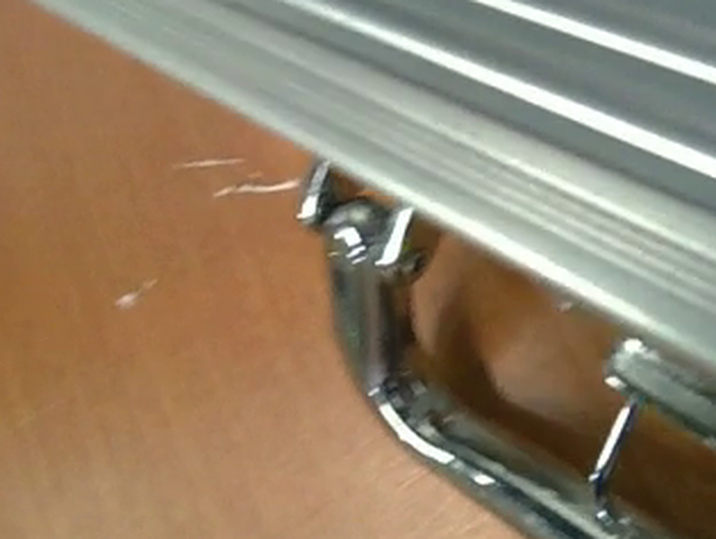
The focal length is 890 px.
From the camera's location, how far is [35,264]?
0.205 m

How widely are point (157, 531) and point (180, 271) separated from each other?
0.050 metres

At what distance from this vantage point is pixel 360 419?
14.6 centimetres

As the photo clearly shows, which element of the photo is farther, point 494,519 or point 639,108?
point 494,519

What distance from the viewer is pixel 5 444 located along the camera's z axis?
0.684 feet

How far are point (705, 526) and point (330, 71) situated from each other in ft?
0.250

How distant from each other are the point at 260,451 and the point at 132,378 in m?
0.038

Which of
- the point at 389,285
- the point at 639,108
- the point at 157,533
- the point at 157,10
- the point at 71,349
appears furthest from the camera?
the point at 71,349

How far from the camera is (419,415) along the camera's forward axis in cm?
12.3

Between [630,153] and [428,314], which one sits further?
[428,314]

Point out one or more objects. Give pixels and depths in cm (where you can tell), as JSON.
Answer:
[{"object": "chrome handle", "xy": [548, 499], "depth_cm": 11.5}, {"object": "wire latch", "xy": [708, 465]}]

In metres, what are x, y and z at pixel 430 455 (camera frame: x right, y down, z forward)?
(0.010, 0.025, 0.123)

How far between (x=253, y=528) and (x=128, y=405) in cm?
4.0

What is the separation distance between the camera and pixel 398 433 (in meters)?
0.124

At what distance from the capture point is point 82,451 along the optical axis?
190 mm

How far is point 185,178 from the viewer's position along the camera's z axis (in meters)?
0.175

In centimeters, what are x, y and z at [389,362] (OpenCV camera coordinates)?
(0.4, 1.2, 12.0)

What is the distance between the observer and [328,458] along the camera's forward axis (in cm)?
14.9
